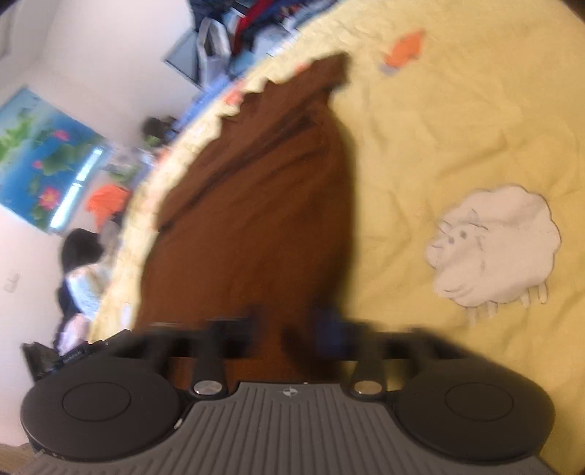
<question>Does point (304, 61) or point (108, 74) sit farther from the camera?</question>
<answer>point (108, 74)</answer>
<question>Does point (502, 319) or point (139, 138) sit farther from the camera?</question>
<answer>point (139, 138)</answer>
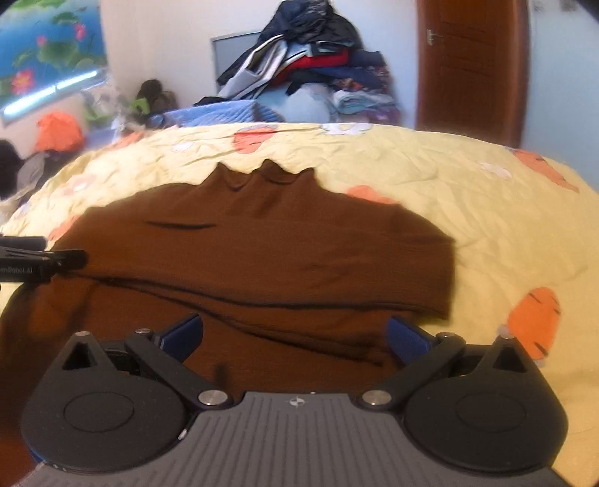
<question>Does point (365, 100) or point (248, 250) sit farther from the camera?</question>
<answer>point (365, 100)</answer>
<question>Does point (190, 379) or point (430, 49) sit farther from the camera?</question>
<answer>point (430, 49)</answer>
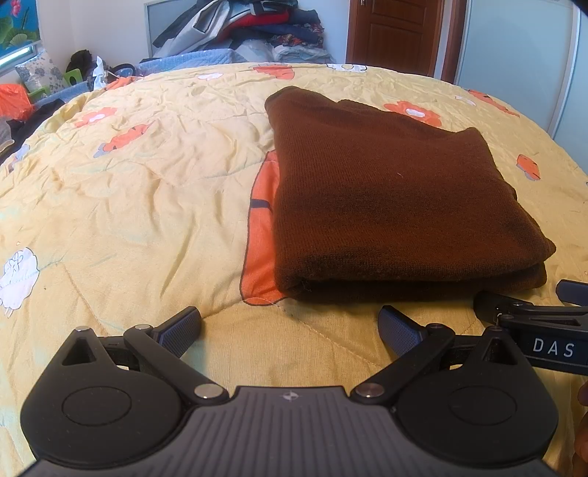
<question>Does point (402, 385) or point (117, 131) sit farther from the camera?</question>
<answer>point (117, 131)</answer>
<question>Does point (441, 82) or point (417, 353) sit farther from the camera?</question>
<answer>point (441, 82)</answer>
